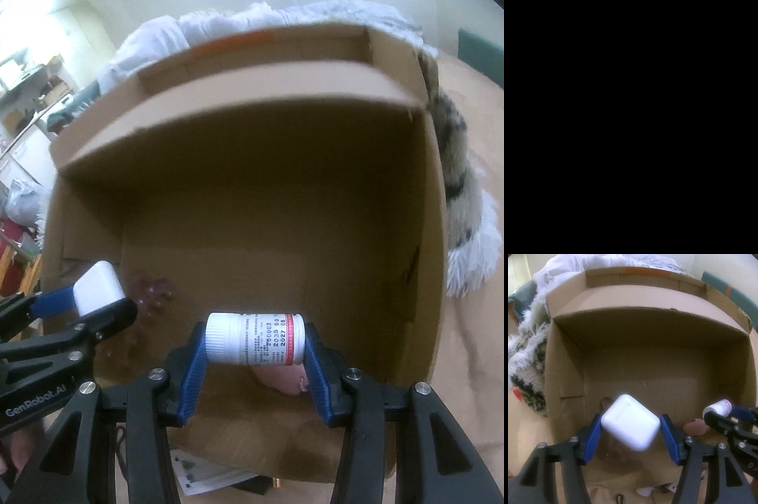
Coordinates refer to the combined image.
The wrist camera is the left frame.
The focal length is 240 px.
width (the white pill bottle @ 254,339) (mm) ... 25
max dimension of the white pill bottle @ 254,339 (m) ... 0.05
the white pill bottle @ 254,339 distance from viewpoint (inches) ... 4
